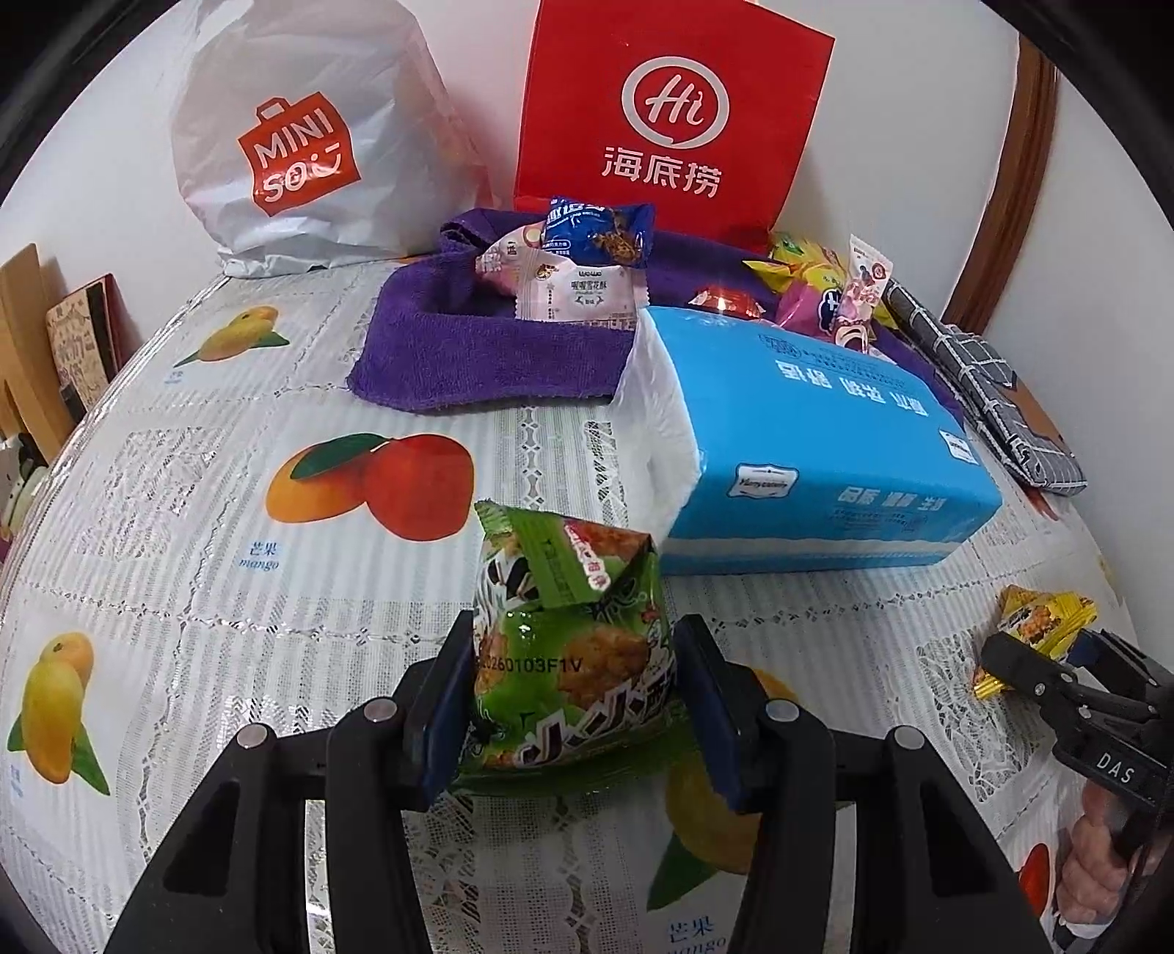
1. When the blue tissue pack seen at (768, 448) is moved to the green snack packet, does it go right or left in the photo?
left
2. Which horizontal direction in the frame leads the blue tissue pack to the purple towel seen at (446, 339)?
left
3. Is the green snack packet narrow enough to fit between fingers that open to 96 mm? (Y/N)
Y
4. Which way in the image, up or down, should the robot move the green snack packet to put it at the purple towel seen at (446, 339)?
up
